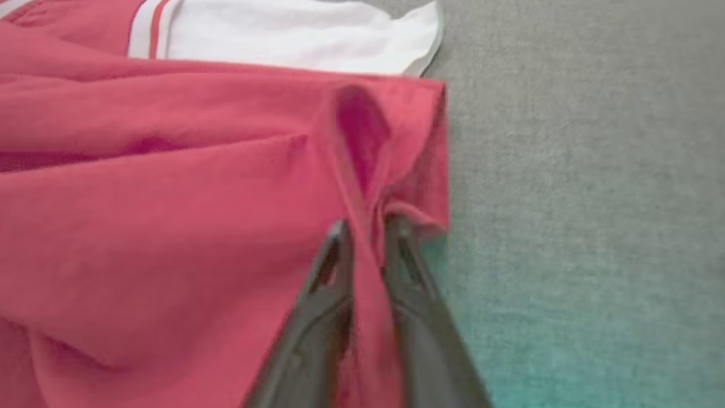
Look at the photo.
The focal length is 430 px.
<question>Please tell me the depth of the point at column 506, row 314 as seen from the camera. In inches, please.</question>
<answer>4.2 inches</answer>
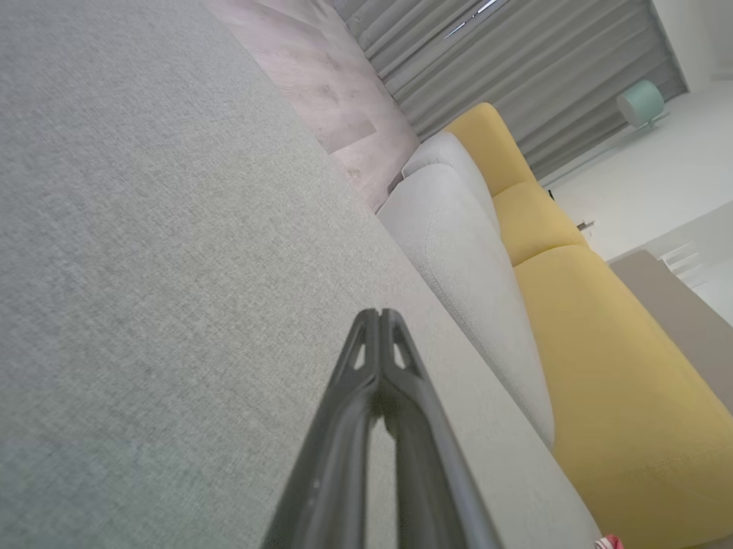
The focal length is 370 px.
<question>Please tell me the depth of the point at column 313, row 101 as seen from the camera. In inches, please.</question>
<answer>63.6 inches</answer>
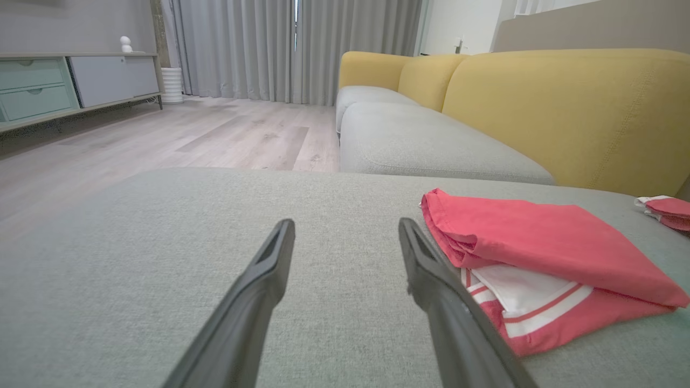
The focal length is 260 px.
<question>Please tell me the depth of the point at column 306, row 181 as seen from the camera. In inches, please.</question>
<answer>16.3 inches</answer>
